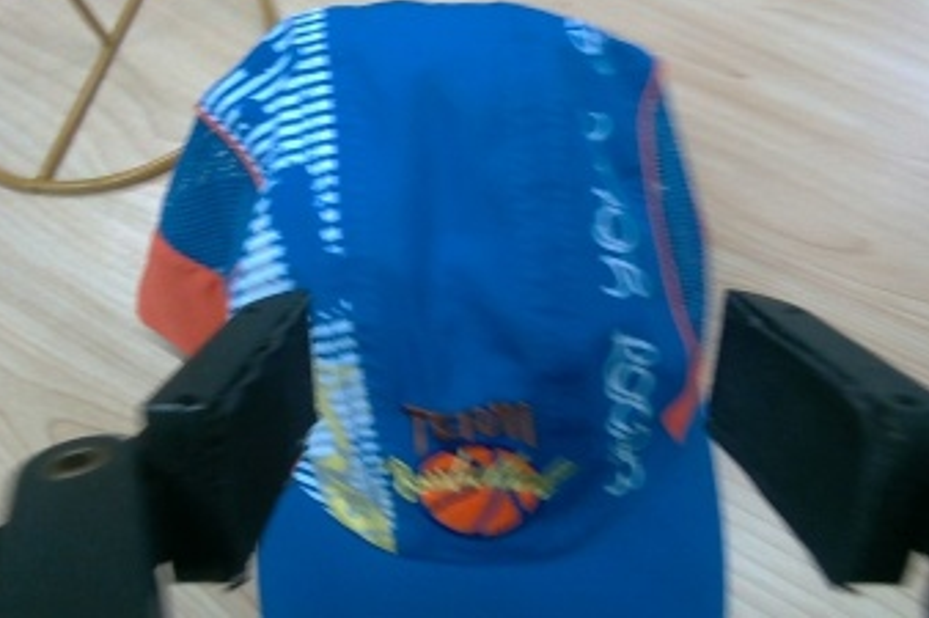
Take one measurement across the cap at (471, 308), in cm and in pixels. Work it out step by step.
Physical size ≈ 18.2 cm
Endpoints: (141, 311), (702, 307)
Apparent size = √((702 − 141)² + (311 − 307)²) = 561 px
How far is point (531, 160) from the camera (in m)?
0.138
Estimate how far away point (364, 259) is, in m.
0.134
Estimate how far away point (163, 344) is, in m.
0.225
